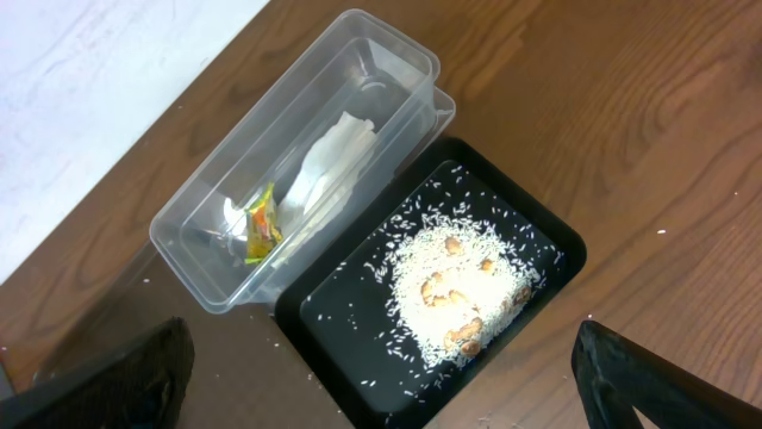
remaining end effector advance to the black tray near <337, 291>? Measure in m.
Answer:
0.281
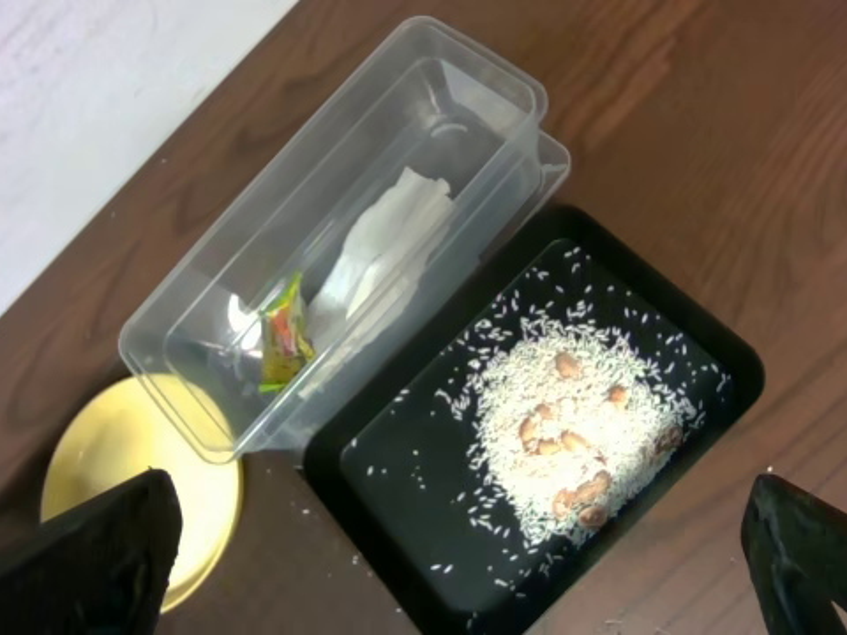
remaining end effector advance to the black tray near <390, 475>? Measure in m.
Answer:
0.262
